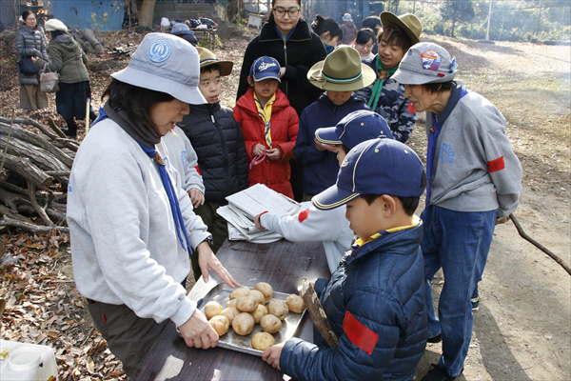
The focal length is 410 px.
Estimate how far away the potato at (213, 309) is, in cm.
183.1
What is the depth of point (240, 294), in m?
1.93
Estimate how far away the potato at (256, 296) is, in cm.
190.4
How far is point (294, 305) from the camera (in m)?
1.88
